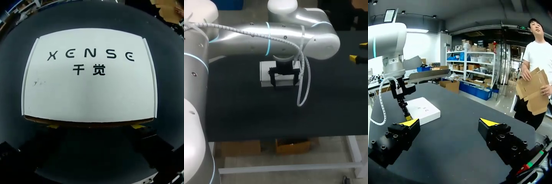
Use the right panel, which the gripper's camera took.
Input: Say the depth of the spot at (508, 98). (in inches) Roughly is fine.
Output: 100 in, roughly.
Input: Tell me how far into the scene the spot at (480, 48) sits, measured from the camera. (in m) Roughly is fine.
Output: Estimated at 2.37 m.
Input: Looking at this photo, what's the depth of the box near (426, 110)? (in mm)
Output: Around 363 mm.
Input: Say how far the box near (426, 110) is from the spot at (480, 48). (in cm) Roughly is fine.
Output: They're about 266 cm apart.
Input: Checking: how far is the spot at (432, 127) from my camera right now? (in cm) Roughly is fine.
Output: I'd estimate 31 cm.
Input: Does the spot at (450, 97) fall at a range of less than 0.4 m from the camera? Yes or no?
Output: No
